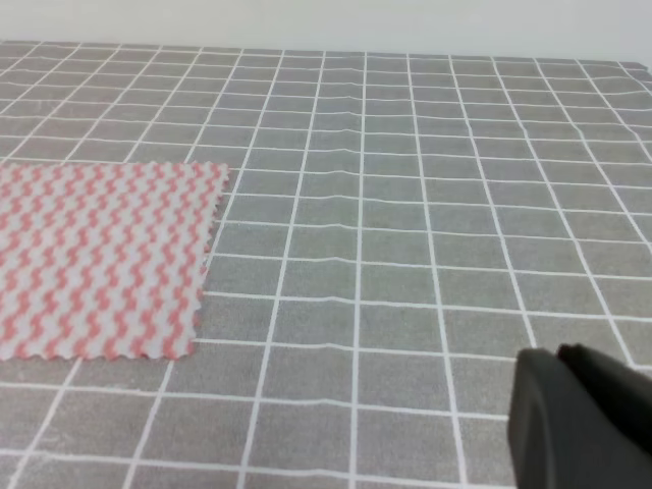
Quick one: depth of pixel (630,215)? -> 44.0cm
Camera distance of pixel (118,394)? -> 30.0cm
Which of these two is further from the camera: pixel (99,170), pixel (398,240)? -> pixel (99,170)
Depth of pixel (539,240) from the viewer? -> 41.2cm
What's the distance from my viewpoint to pixel (444,200)? -> 45.4cm
Guess how far pixel (348,290) is from the lens. -> 36.6cm
